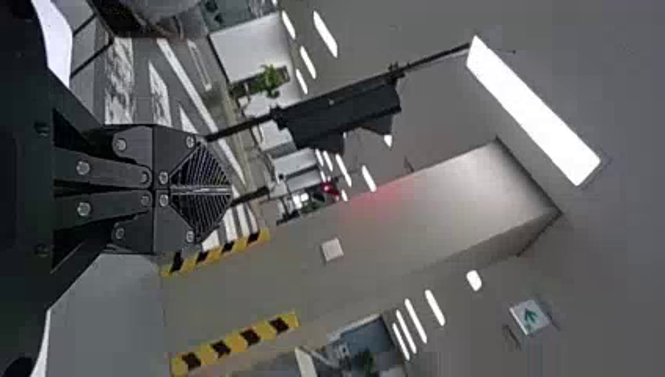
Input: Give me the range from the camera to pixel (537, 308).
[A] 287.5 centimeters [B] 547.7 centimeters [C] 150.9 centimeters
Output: [A] 287.5 centimeters
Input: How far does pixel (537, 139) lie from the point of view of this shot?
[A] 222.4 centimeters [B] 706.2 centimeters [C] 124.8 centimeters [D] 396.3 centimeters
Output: [A] 222.4 centimeters
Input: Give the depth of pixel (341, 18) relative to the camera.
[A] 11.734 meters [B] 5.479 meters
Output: [B] 5.479 meters
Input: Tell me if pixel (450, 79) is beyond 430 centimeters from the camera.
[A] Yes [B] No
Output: [B] No
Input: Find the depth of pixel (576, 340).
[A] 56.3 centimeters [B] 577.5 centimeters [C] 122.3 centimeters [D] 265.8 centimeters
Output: [D] 265.8 centimeters
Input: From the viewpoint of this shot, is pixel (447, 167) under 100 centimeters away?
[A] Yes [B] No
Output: [B] No
